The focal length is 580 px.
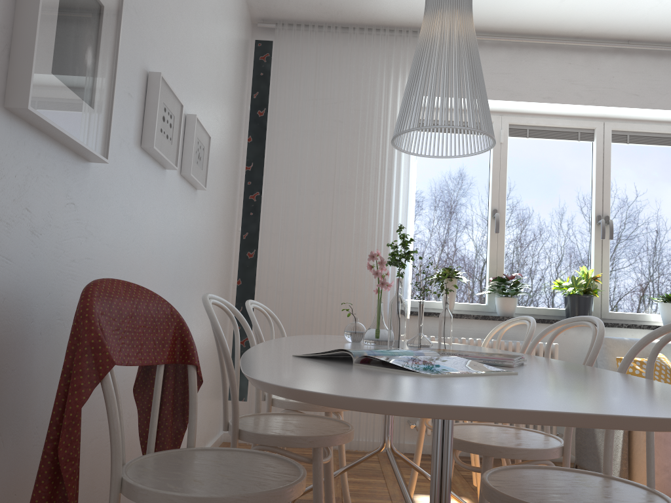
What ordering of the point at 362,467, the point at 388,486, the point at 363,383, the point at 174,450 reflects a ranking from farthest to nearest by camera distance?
the point at 362,467 → the point at 388,486 → the point at 174,450 → the point at 363,383

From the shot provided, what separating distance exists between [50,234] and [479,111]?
1.14m

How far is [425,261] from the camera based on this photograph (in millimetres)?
4230

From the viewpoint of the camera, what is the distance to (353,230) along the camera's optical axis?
12.9 feet

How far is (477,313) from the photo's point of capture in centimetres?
417

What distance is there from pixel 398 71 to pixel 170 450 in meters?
3.27

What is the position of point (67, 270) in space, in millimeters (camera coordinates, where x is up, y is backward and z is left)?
(-24, -1517, 701)

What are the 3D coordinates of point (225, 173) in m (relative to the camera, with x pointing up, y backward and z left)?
(0.53, -3.48, 0.66)

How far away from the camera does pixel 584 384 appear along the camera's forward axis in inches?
40.4

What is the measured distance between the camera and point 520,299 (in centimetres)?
421

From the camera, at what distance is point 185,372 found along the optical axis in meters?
1.57

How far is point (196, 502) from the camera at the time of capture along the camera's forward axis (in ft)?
3.57

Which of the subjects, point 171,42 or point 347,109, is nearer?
point 171,42

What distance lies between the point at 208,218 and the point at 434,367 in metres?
2.23

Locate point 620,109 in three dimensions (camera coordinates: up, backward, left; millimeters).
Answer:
(1080, -4109, -2018)

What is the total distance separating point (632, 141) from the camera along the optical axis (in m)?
4.31

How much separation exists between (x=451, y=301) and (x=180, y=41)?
2411 mm

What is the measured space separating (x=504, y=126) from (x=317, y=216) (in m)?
1.57

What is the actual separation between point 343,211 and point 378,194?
0.26 meters

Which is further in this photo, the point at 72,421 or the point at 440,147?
the point at 440,147

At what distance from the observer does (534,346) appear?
2127 mm

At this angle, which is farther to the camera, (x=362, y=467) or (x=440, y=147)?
(x=440, y=147)

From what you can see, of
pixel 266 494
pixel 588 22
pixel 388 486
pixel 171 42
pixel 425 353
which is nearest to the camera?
pixel 266 494
